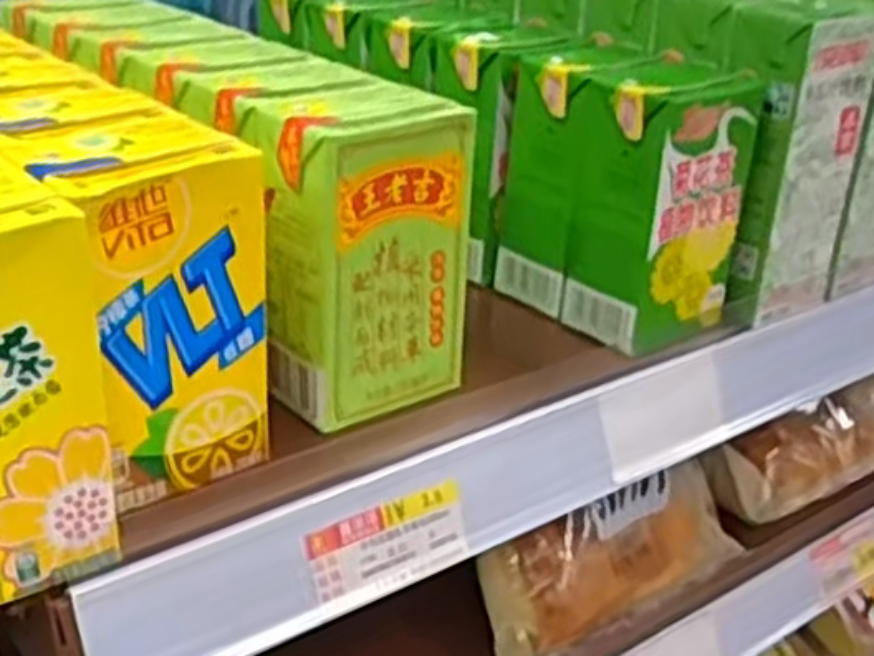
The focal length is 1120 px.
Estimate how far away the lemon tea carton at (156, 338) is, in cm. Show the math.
Edges: (130, 119), (231, 474)
Actual span ≈ 11.3 cm
Span in the image = √((231 - 130)² + (474 - 119)²) = 369 px
Distance from the camera = focal length · actual span / span in the image = 1120 · 11.3 / 369 = 34.3 cm
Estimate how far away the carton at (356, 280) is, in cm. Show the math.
Edges: (356, 88), (356, 425)
Actual span ≈ 12.1 cm
Span in the image = 425 - 88 = 337 px
Distance from the camera = focal length · actual span / span in the image = 1120 · 12.1 / 337 = 40.2 cm
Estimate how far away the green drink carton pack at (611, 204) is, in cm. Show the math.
Edges: (626, 62), (626, 354)
Actual span ≈ 12.7 cm
Span in the image = 354 - 62 = 292 px
Distance from the camera = focal length · actual span / span in the image = 1120 · 12.7 / 292 = 48.7 cm
